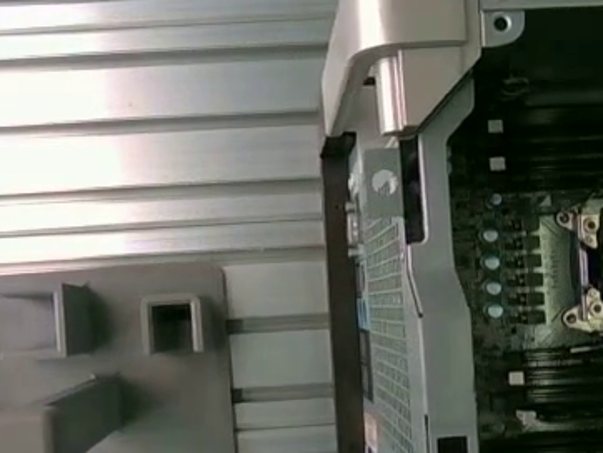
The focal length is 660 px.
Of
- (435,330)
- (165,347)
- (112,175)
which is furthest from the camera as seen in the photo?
(112,175)

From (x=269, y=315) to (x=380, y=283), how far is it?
10.7 centimetres

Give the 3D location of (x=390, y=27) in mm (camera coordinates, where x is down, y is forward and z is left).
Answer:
(-65, 224, -29)

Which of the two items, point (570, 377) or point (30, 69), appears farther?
point (30, 69)

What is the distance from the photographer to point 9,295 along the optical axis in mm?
333

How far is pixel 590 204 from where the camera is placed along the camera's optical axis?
1.224 ft

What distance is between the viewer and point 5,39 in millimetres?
392

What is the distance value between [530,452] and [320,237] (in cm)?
16.7

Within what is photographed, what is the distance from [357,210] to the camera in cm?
35.2

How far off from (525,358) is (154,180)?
0.761 feet

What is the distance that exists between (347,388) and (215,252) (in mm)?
108

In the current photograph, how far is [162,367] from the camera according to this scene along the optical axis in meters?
0.367

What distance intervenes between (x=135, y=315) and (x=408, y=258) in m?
0.195

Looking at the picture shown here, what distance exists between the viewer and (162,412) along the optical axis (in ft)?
1.194

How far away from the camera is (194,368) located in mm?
368

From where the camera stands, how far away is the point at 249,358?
1.231ft

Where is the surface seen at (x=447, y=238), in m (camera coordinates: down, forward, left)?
(0.005, 0.231, -0.050)

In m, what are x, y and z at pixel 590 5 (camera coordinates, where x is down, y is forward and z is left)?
(-0.073, 0.228, -0.096)

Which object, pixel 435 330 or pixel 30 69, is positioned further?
pixel 30 69

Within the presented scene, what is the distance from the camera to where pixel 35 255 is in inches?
14.84

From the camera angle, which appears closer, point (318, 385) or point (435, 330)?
point (435, 330)

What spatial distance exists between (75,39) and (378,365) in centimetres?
25.9

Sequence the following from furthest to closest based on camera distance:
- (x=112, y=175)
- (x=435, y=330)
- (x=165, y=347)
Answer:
1. (x=112, y=175)
2. (x=165, y=347)
3. (x=435, y=330)
